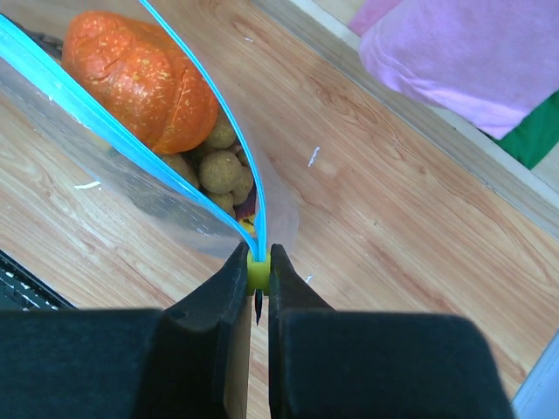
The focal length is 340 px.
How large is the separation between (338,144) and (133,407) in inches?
15.47

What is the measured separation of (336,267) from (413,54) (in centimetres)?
25.7

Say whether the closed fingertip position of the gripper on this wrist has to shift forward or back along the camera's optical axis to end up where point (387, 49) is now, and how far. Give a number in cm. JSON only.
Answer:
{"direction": "forward", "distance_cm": 5.2}

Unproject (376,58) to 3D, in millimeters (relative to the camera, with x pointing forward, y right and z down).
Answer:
(212, 62, -94)

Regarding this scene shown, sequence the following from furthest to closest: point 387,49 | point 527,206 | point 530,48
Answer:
point 527,206
point 387,49
point 530,48

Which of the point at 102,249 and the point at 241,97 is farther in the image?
the point at 241,97

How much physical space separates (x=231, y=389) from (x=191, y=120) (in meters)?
0.140

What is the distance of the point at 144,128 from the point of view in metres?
0.161

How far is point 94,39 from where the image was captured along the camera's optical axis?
0.156m

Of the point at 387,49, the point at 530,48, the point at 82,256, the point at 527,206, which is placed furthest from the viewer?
the point at 527,206

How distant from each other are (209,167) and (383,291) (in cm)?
28.9

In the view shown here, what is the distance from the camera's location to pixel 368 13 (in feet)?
1.326

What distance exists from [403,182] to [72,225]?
0.377 m

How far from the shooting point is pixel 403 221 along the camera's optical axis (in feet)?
1.334

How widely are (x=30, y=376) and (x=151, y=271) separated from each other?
1.192 ft

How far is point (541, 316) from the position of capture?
0.422 m

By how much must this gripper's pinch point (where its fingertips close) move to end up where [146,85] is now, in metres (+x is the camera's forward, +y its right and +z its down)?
(0.006, -0.054, -0.076)

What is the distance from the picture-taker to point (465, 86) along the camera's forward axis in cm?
19.2

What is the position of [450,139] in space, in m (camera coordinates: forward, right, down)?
(0.385, 0.198, -0.078)

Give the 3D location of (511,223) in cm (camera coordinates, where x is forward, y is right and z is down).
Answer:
(42.3, 29.5, 2.1)

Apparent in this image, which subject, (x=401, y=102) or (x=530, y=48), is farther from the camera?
(x=401, y=102)

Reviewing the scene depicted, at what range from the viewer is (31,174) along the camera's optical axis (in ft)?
1.180

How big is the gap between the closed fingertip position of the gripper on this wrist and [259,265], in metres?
0.033

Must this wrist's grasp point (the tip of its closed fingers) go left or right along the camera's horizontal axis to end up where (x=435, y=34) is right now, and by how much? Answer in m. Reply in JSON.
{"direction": "right", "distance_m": 0.088}

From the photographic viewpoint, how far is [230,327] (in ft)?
0.199

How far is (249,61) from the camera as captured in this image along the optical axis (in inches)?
15.51

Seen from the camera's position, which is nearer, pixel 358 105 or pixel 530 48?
pixel 530 48
